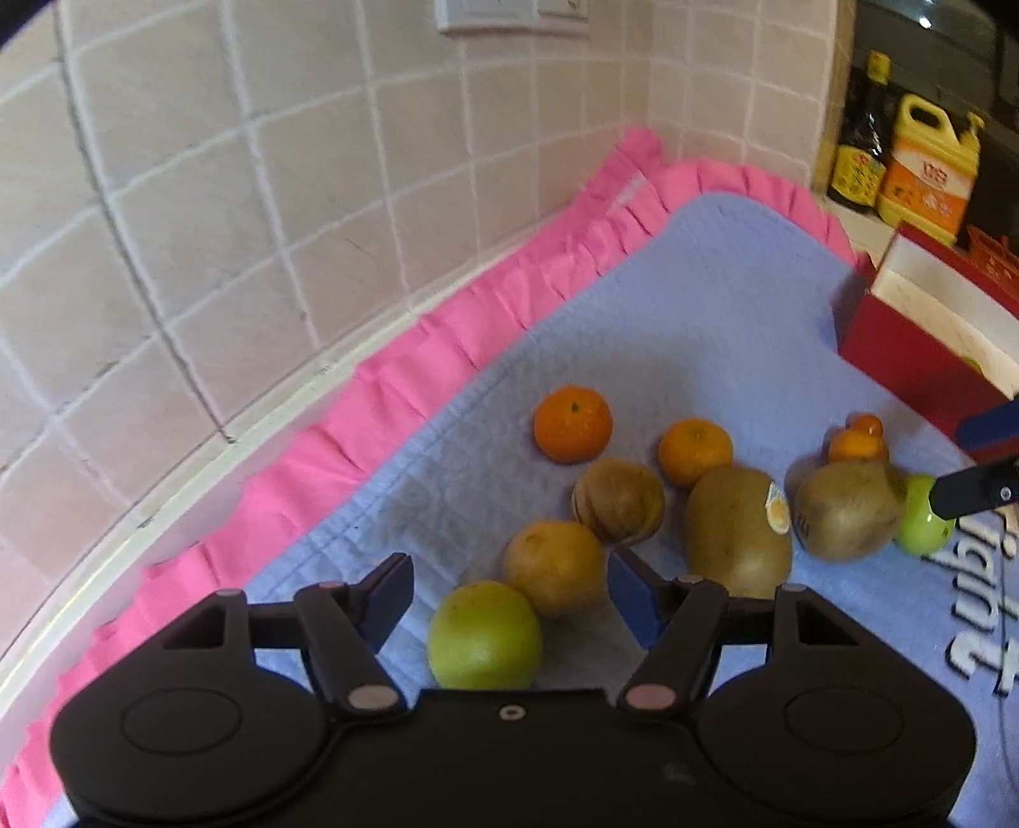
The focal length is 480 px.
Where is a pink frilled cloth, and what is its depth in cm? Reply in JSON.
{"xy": [446, 344], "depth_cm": 29.0}
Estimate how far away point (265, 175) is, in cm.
18.3
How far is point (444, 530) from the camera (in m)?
0.23
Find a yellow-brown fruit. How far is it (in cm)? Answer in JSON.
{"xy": [555, 567], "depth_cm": 18.1}
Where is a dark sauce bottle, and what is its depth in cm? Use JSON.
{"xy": [860, 137], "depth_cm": 42.2}
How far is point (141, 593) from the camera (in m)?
0.18
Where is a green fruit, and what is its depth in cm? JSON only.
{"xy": [484, 635], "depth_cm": 15.7}
